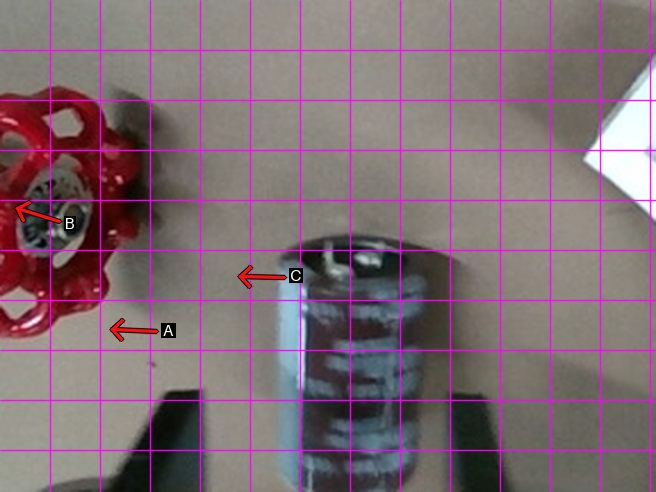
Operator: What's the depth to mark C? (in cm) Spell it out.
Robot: twenty centimetres
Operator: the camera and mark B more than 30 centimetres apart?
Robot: no
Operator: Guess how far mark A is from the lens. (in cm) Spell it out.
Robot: twenty-two centimetres
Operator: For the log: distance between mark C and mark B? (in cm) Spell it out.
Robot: five centimetres
